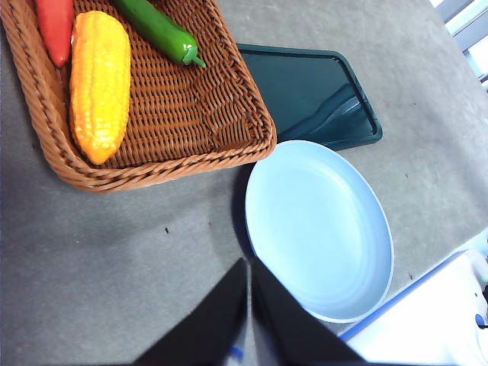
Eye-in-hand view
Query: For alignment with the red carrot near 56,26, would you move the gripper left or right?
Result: Left
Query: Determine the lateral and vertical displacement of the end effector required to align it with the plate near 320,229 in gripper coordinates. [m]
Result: 0.080 metres to the right / 0.119 metres down
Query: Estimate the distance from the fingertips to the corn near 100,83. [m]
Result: 0.212 metres
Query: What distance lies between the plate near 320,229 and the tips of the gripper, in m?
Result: 0.288 metres
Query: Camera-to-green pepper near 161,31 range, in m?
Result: 0.347 metres
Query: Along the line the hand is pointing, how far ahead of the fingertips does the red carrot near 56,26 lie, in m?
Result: 0.214 metres
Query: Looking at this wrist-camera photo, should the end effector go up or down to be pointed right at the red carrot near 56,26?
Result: Up
